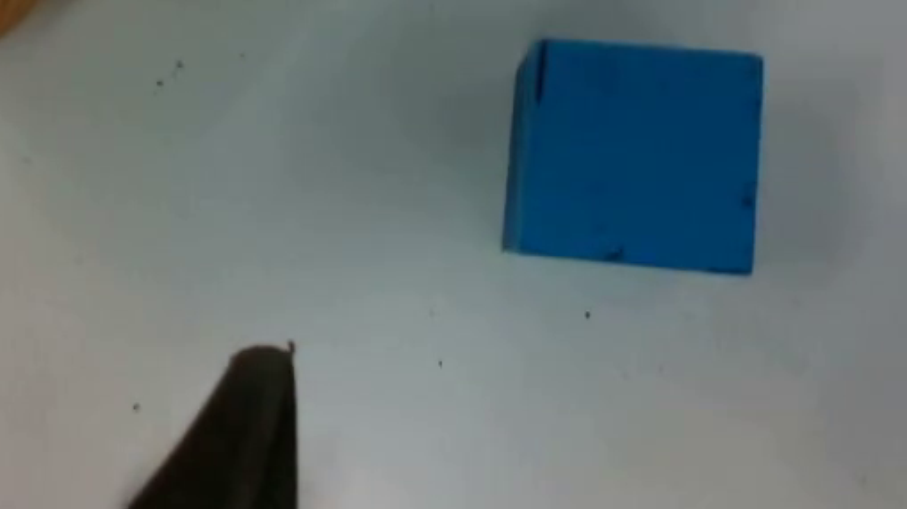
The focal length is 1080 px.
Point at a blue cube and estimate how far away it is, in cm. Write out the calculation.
Pixel: (633, 157)
Endpoints: (627, 262), (643, 47)
Apparent span = √((643 - 627)² + (262 - 47)²) = 216 px
Physical span ≈ 4.8 cm
Distance from the camera = focal length · physical span / apparent span = 1080 · 4.8 / 216 = 24.0 cm
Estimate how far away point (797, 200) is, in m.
0.28
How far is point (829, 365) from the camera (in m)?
0.28
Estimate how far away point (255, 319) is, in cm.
28.7
